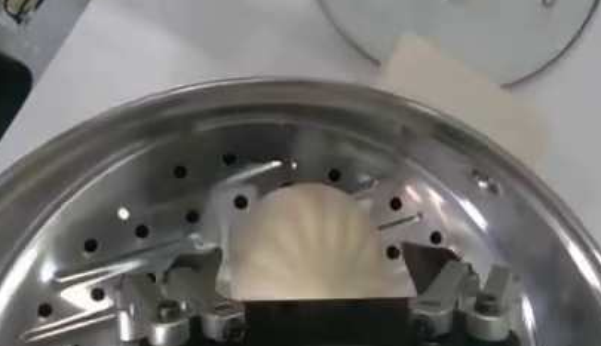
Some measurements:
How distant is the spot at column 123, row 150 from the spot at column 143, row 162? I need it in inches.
It comes to 0.5 in.
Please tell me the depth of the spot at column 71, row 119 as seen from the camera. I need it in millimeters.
The depth is 378 mm.
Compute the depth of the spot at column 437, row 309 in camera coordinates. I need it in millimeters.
154 mm from the camera.
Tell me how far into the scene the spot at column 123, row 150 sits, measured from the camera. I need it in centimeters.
Around 24.9 cm.
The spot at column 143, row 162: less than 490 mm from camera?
yes
